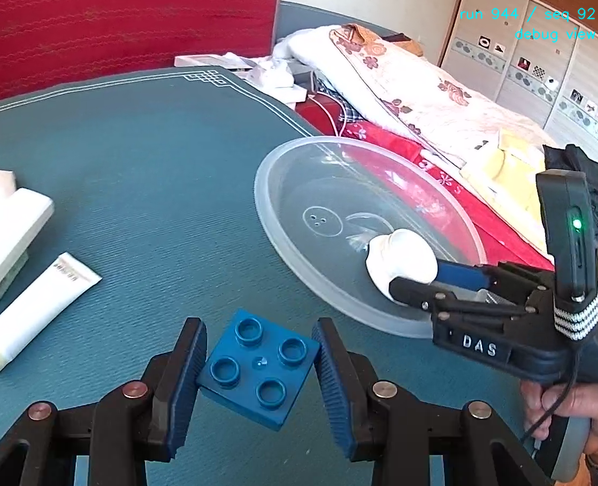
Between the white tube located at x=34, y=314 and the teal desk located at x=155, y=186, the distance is 16 cm.
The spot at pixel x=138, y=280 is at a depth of 20 cm.
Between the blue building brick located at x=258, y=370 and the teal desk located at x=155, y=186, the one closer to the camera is the blue building brick.
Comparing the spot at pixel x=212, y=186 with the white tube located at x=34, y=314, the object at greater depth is the spot at pixel x=212, y=186.
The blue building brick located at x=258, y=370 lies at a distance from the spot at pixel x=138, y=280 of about 14 cm.
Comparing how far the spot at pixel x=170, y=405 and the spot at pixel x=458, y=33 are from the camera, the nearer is the spot at pixel x=170, y=405.
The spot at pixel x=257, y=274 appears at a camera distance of 24 cm.
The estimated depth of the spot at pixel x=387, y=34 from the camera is 231 cm.
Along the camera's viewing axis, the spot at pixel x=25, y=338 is 14 cm out.
